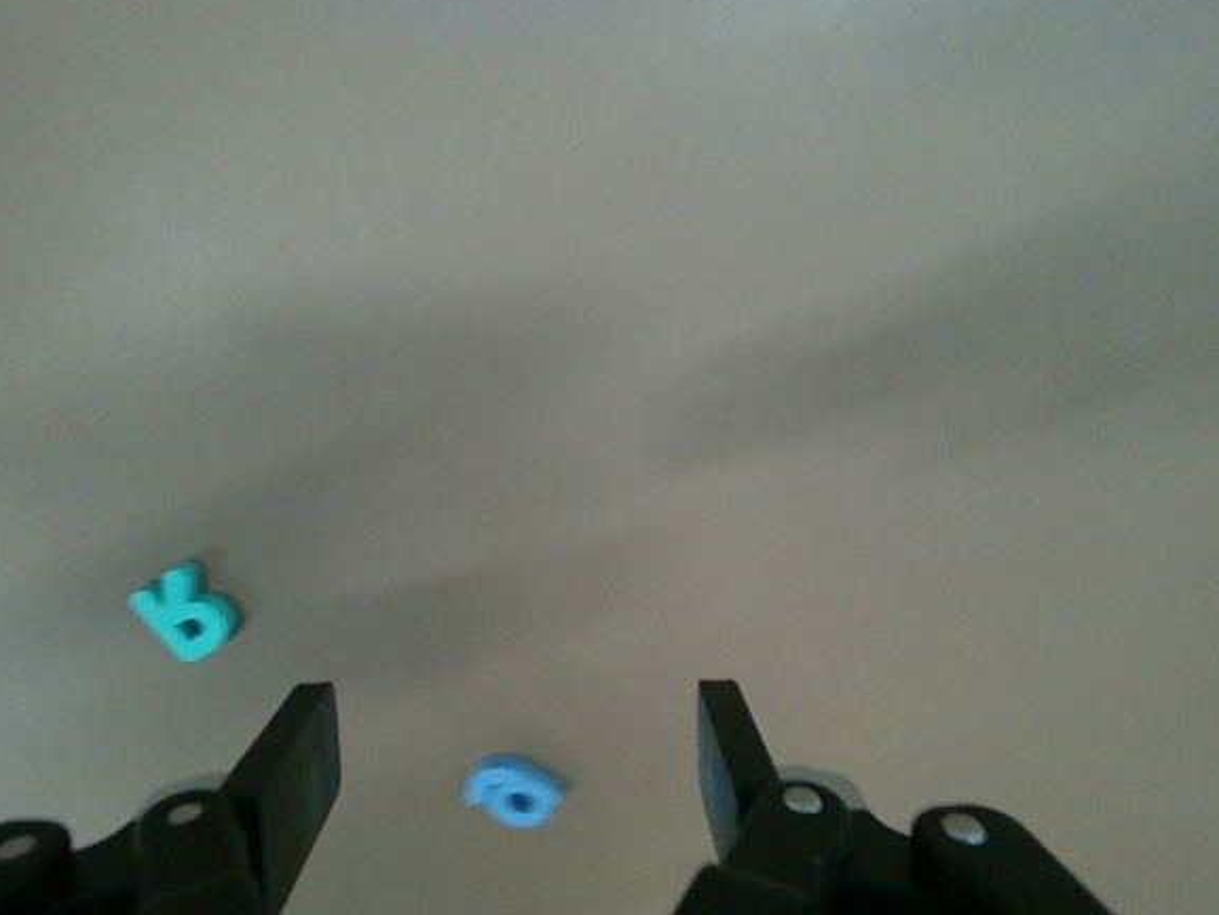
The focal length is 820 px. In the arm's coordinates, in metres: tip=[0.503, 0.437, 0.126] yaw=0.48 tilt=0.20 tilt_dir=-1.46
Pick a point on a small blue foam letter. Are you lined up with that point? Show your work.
Small blue foam letter: at (193, 620)
Where the gripper would land: (562, 473)
Error right in the picture ≈ -0.142 m
Error up in the picture ≈ -0.061 m
Picture right, in the arm's axes = (cos(yaw), sin(yaw)) = (cos(0.48), sin(0.48)) = (0.887, 0.462)
Picture up, in the arm's axes = (-sin(yaw), cos(yaw)) = (-0.462, 0.887)
Move = error right * picture right + error up * picture up = -0.142 * (0.887, 0.462) + (-0.061) * (-0.462, 0.887) = (-0.098, -0.120) m
Target = tip + move = (0.503, 0.437) + (-0.098, -0.120) = (0.405, 0.317) m
Distance to move = sqrt((-0.098)^2 + (-0.120)^2) = 0.155 m
Lined up (within 0.02 m)? 0.155 >= 0.02, so no
